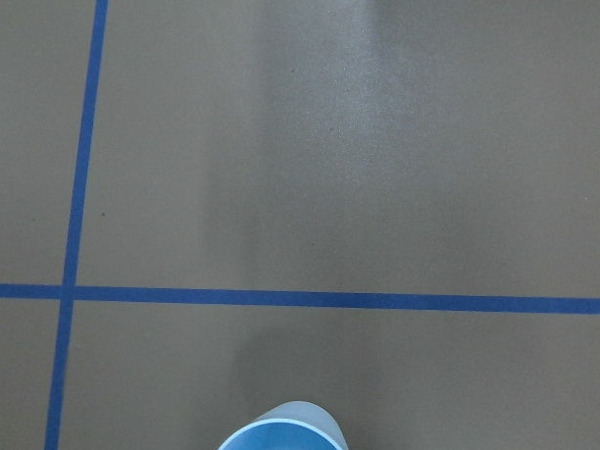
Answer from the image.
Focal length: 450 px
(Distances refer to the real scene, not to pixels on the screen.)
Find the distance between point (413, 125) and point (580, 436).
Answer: The distance is about 22.8 cm.
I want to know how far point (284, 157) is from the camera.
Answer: Roughly 32.5 cm.
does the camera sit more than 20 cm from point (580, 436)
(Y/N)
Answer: Y
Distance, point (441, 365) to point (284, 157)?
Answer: That's roughly 17.7 cm.
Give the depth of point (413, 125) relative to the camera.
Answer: 31.9 cm.
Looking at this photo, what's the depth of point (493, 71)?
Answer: Roughly 31.9 cm from the viewpoint.
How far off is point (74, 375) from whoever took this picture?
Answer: It's about 31.8 cm away.
